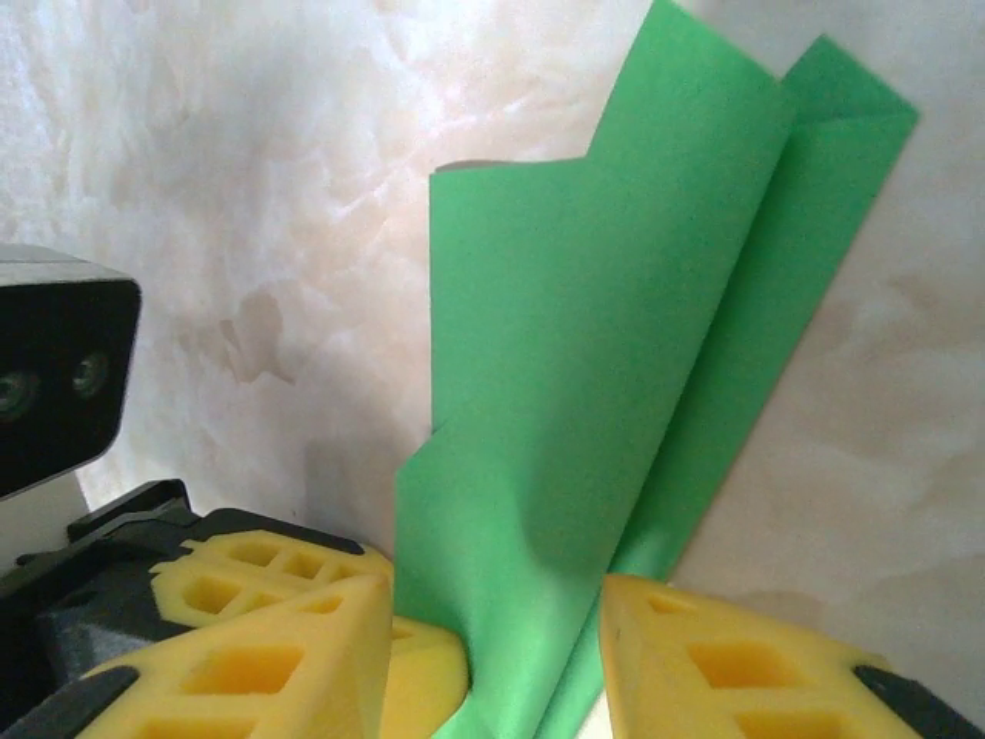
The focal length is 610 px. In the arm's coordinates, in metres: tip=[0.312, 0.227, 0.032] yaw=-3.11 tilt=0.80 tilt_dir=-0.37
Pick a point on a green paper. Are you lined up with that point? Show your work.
Green paper: pixel (853, 127)
Where the gripper would land if it went straight down: (568, 564)
Error right in the picture ≈ 0.039 m
Error up in the picture ≈ 0.068 m
Picture right, in the arm's axes = (cos(yaw), sin(yaw)) = (cos(-3.11), sin(-3.11)) = (-1.000, -0.032)
Picture up, in the arm's axes = (-sin(yaw), cos(yaw)) = (0.032, -1.000)
Move = error right × picture right + error up × picture up = 0.039 × (-1.000, -0.032) + 0.068 × (0.032, -1.000) = (-0.037, -0.069) m
Target = tip + move = (0.312, 0.227) + (-0.037, -0.069) = (0.275, 0.158) m
Length of the move = √((-0.037)² + (-0.069)²) = 0.078 m
Lined up (within 0.02 m)? 0.078 ≥ 0.02, so no
